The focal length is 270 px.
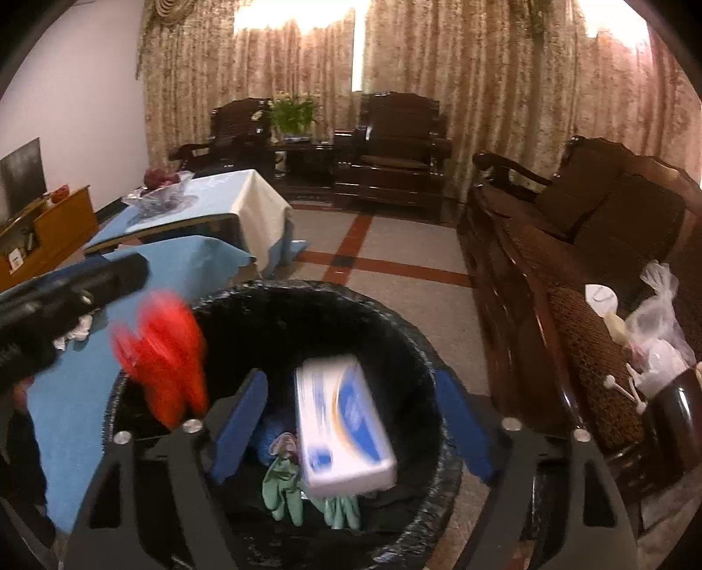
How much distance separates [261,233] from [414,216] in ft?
4.432

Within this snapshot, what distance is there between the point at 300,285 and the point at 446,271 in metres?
1.183

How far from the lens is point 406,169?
1714 millimetres

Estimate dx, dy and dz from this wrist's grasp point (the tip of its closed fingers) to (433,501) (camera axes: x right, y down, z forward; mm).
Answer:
(55, 103, 12)

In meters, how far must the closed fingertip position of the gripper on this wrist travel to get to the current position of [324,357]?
0.219

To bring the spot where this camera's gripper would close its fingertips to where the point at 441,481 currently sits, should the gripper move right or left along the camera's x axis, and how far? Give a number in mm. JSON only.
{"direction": "right", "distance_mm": 63}

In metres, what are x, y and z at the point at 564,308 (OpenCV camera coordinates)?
(0.557, 0.025, 0.545)

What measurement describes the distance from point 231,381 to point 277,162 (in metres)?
2.442

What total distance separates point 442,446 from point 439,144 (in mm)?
1859

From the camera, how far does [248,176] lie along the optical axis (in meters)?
0.931

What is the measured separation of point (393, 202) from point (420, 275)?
2.564 feet

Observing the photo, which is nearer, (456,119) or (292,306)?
(292,306)

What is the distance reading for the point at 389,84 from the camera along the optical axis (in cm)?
189.5

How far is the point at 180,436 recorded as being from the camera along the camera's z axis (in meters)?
0.062

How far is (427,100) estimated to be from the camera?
6.031 ft

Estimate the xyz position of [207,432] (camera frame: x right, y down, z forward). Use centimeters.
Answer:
(-4.4, 4.1, 6.7)

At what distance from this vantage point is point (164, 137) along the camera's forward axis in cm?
251.6

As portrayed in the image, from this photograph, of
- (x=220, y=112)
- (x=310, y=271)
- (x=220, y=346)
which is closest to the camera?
(x=220, y=346)

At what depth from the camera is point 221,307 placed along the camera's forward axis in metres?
0.295

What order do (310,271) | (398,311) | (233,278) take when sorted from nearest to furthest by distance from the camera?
1. (233,278)
2. (398,311)
3. (310,271)

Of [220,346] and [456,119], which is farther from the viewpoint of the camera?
[456,119]

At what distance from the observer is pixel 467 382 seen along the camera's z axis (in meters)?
0.819

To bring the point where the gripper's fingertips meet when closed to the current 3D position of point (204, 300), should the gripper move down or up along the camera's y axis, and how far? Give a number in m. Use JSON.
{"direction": "up", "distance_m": 0.035}

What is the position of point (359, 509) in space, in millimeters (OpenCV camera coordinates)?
(11, 274, 272)

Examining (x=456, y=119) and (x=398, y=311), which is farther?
(x=456, y=119)

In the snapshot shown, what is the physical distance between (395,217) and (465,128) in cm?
122.9

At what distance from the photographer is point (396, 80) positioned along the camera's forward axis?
1.852 meters
